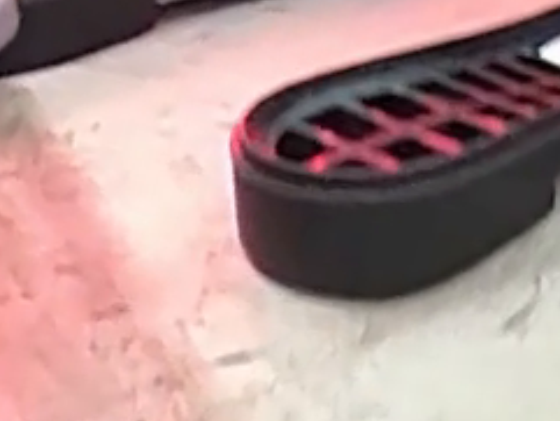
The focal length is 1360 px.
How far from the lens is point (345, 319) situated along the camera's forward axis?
0.369 m

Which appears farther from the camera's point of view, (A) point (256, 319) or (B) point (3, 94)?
(B) point (3, 94)

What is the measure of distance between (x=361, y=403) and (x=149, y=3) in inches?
10.40

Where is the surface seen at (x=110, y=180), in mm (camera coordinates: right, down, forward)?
(-55, -10, 450)

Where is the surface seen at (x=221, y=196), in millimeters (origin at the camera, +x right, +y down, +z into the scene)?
(-18, -4, 431)

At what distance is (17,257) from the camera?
0.412 m

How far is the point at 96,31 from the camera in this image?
54.1 cm

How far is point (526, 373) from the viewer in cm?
34.1

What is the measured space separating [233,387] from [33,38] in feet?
0.725

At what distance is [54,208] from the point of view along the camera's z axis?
0.437m

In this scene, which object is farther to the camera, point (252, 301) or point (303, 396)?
point (252, 301)

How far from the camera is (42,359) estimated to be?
1.206ft

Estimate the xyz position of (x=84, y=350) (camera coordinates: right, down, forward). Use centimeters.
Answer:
(-5.2, 3.7, 37.0)

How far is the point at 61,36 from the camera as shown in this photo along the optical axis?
1.744 ft

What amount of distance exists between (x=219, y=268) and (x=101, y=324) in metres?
0.038

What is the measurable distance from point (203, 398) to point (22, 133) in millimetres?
167

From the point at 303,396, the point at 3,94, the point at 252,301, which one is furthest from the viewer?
the point at 3,94

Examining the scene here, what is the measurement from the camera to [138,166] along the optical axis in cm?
45.6

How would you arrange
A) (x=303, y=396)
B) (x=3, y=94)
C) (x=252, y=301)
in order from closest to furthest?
(x=303, y=396) < (x=252, y=301) < (x=3, y=94)

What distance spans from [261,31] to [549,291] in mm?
217

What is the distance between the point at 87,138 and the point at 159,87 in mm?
42

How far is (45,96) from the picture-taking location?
50.5 cm
